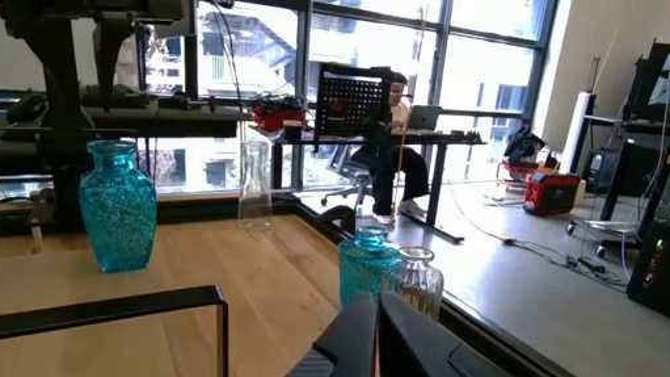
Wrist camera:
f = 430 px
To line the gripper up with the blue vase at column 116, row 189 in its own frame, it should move 22 centimeters to the left and 4 centimeters down.
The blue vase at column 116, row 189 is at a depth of 40 centimeters.
